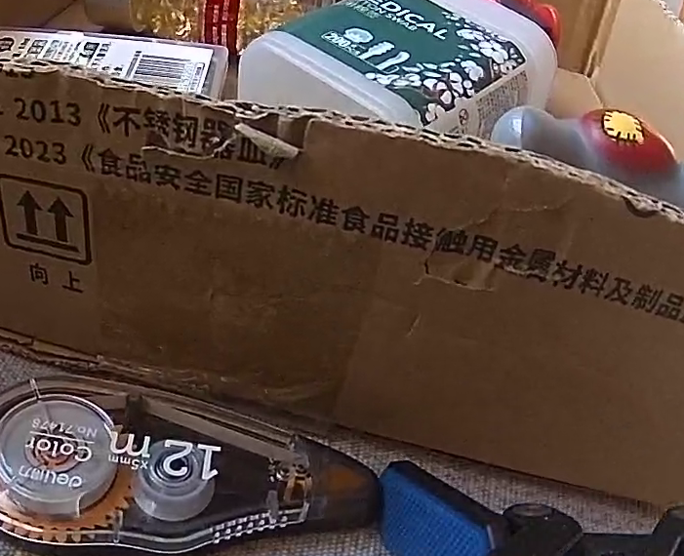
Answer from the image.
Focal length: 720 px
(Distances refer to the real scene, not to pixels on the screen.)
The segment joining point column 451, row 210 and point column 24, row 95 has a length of 0.077 metres.
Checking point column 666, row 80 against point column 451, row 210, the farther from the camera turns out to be point column 666, row 80.
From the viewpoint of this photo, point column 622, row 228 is 0.118 metres away.
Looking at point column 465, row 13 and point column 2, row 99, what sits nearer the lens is point column 2, row 99.
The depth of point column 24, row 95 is 0.117 metres.
